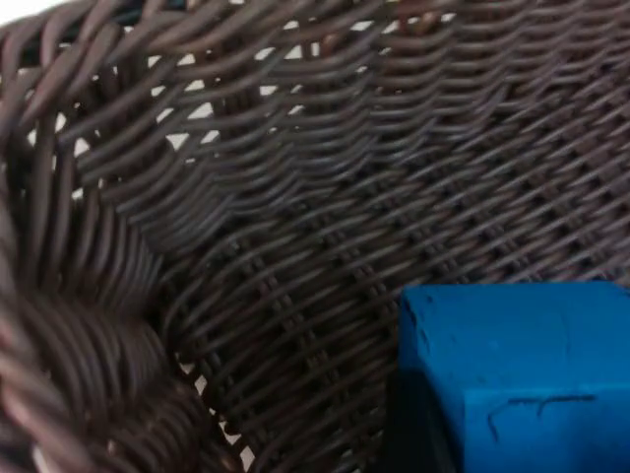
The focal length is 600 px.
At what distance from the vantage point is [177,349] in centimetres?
14.0

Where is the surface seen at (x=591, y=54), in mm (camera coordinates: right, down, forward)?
(82, -58, 184)

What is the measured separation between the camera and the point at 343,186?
0.16m

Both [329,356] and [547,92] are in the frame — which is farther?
[547,92]

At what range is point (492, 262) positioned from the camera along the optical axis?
17.1 centimetres

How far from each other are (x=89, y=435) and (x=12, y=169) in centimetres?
4.2

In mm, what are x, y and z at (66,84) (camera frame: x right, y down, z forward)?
(-40, -26, 96)

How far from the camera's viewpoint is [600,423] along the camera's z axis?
9.5cm

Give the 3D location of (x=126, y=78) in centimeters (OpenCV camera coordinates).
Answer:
(-3.3, -2.9, 10.3)

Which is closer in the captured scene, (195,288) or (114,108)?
(114,108)

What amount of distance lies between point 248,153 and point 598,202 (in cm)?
11.1

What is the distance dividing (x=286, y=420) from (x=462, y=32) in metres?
0.10

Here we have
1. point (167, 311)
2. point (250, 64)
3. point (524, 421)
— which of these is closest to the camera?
point (524, 421)

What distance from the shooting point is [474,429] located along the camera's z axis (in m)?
0.09

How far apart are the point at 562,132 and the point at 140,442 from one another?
0.15 meters

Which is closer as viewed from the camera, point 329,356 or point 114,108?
point 114,108

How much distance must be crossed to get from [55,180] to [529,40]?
125 mm

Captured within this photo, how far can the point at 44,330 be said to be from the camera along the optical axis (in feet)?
0.29

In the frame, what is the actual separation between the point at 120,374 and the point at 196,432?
29 millimetres

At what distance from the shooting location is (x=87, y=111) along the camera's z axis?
0.336ft

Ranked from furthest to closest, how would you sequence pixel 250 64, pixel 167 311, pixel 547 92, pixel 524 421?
pixel 547 92, pixel 167 311, pixel 250 64, pixel 524 421

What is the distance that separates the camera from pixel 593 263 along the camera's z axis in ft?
0.59

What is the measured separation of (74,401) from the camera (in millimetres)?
87
